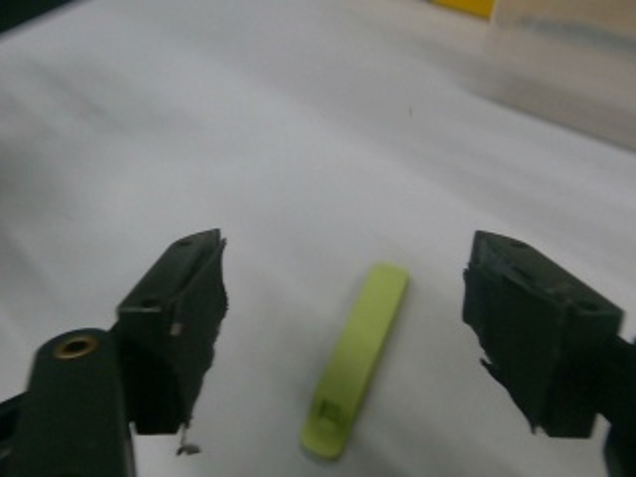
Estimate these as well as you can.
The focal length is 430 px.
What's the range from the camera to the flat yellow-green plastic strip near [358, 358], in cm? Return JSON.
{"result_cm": 13.4}
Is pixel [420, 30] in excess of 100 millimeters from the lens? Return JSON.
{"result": true}
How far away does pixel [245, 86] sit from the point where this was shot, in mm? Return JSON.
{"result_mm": 237}
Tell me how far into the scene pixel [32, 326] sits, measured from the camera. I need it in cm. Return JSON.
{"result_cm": 15.9}
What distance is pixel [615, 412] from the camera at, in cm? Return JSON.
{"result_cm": 6.7}
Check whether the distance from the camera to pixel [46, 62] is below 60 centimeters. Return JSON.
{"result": true}
